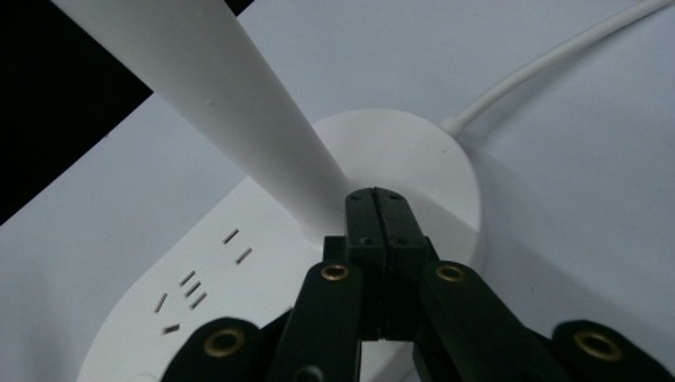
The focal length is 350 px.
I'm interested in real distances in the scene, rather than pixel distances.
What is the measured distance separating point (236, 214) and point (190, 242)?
25 millimetres

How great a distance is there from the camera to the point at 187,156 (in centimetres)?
24.1

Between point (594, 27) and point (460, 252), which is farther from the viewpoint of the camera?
point (594, 27)

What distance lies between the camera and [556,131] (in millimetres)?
143

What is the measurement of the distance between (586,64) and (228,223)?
0.173 meters

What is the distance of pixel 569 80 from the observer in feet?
0.499

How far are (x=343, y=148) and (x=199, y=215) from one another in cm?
10.9

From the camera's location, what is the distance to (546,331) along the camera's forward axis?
0.110 meters

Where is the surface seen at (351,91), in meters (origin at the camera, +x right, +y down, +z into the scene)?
(0.008, -0.059, 0.207)

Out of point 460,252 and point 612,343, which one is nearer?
point 612,343

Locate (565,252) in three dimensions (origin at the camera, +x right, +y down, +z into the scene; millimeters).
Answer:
(79, 21, 119)

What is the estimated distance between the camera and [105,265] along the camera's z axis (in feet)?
0.712

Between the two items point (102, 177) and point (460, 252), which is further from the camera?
point (102, 177)

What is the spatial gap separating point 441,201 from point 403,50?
12.8 centimetres

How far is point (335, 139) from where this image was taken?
0.484 feet

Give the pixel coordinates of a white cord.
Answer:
(557,56)

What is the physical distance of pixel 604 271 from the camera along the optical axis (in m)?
0.112

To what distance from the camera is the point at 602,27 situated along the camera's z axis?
0.502 feet
